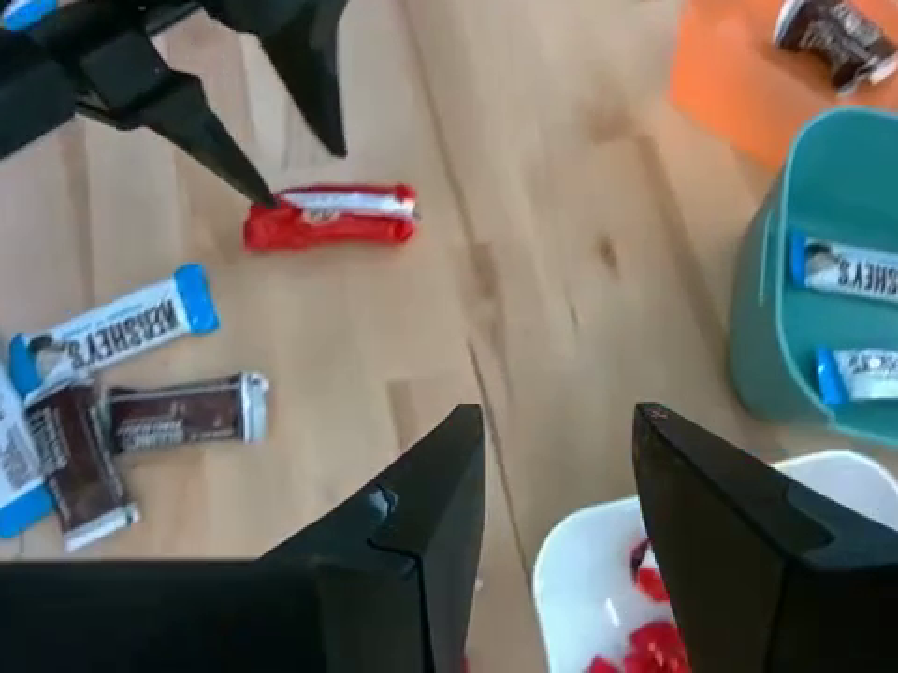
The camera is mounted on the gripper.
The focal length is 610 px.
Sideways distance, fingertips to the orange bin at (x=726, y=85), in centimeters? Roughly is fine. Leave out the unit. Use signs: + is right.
+10

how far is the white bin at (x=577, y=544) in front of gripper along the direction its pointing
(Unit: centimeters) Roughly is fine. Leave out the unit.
13

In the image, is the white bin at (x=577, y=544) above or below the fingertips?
below

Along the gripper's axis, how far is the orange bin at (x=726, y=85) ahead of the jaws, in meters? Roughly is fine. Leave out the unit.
0.25

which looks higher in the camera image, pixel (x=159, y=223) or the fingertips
pixel (x=159, y=223)

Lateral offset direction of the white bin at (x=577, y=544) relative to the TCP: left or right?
right

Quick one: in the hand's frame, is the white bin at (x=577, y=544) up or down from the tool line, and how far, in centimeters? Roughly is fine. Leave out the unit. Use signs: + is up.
-13

